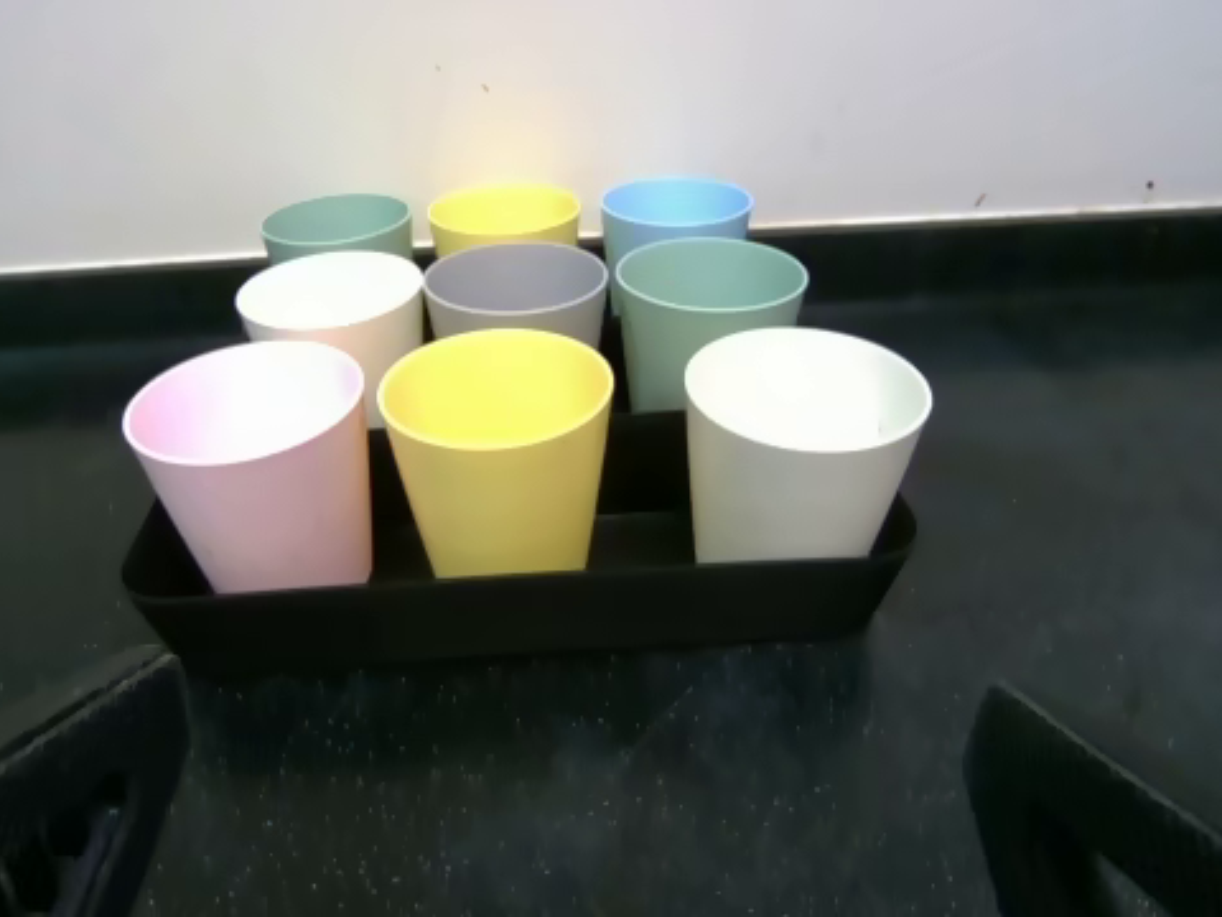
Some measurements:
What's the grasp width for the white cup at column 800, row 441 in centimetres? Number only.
7.0
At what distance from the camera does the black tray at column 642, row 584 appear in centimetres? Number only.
26.7
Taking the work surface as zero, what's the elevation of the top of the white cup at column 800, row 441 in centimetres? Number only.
8.4
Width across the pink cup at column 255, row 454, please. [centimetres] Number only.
6.7
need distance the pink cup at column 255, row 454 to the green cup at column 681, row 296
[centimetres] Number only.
20.3
